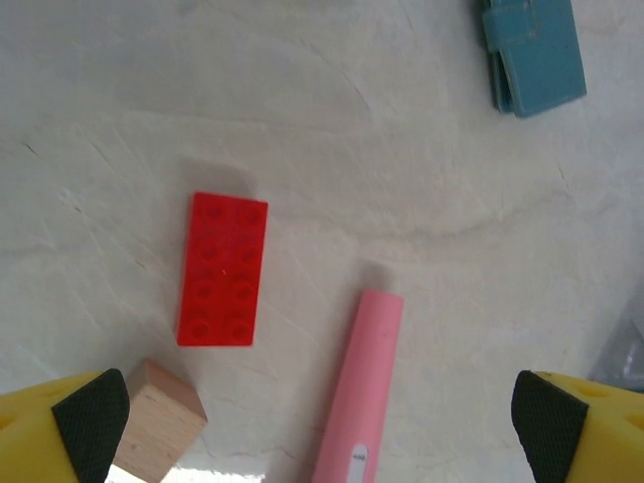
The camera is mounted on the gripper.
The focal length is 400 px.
Prompt: Which image direction, left or right, takes a centred tool away from the wallet?
Response: Left.

Prompt: In a depth image where larger numbers mean farther from the camera, which would have the larger value, the block @ (156, 418) or the wallet?
Response: The wallet.

Prompt: Between the red brick @ (222, 271) and the wallet, which has the larger pixel column number, counting from the image's left edge: the wallet or the red brick @ (222, 271)?
Response: The wallet.

Prompt: Which way should the gripper move sideways to back away from the block @ (156, 418), left or right, from the camera's view?
Response: Right.

Prompt: If they were matching objects, which would take up more pixels in this wrist-camera shot, the block @ (156, 418) or the wallet?
Response: The block.

